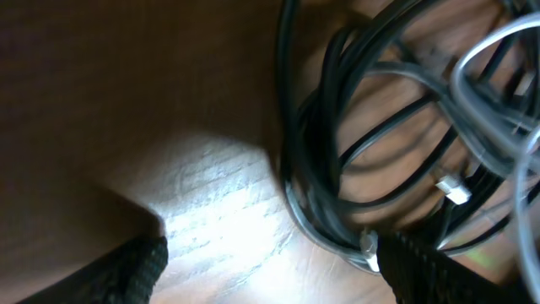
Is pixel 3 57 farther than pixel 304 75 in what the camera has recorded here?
No

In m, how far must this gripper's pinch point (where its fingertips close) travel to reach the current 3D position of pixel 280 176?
0.028

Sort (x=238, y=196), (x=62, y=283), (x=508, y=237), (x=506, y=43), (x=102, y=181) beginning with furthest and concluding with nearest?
(x=508, y=237) > (x=506, y=43) > (x=238, y=196) > (x=102, y=181) > (x=62, y=283)

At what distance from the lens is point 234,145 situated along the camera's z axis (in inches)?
3.76

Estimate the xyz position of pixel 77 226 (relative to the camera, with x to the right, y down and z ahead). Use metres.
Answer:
(-0.061, 0.023, 0.085)

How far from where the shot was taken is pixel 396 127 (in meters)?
0.123

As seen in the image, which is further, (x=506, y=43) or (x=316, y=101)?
(x=506, y=43)

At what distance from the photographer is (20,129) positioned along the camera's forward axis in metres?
0.070

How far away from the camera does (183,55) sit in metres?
0.079

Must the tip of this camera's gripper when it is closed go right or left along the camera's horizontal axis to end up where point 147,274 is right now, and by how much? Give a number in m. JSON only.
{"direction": "left", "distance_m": 0.041}

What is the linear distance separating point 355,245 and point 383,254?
0.095 ft

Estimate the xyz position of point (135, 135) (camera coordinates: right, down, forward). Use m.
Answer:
(-0.041, -0.005, 0.081)

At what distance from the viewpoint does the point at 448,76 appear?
12.4cm

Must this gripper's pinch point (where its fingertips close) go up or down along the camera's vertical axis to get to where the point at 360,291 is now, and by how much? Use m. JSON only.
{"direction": "down", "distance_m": 0.050}

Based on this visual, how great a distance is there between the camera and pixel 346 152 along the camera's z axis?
0.116 metres

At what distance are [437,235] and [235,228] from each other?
0.396 ft

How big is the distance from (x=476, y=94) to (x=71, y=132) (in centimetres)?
16.0

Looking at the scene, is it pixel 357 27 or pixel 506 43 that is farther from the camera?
pixel 506 43

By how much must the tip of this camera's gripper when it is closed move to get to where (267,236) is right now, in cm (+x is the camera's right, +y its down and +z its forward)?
(-0.1, 0.2, 2.2)

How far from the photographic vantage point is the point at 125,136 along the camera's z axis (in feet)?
0.264

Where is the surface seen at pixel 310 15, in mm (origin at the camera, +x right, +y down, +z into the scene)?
(12, -45, 89)

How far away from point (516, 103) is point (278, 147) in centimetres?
13.4

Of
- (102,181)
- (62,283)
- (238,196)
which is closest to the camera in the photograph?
(62,283)

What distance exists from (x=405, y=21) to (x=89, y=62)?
0.330ft

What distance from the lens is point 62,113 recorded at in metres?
0.072

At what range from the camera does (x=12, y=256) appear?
0.080 meters

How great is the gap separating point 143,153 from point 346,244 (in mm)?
97
